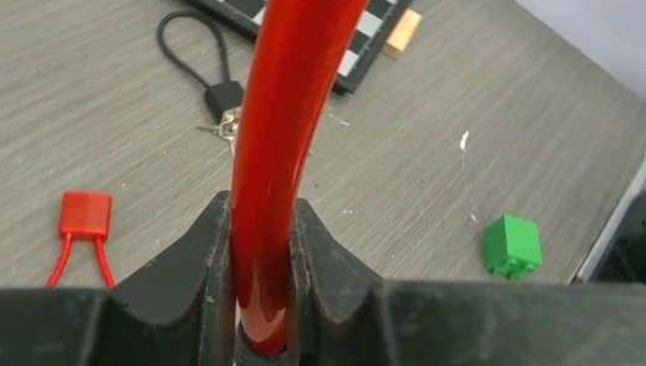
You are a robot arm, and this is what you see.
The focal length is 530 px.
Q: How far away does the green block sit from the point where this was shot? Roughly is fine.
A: 18 inches
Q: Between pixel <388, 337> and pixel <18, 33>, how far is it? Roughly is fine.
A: 19 inches
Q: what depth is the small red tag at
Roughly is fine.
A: 14 inches
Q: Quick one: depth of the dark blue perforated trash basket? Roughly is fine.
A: This photo doesn't show any dark blue perforated trash basket.
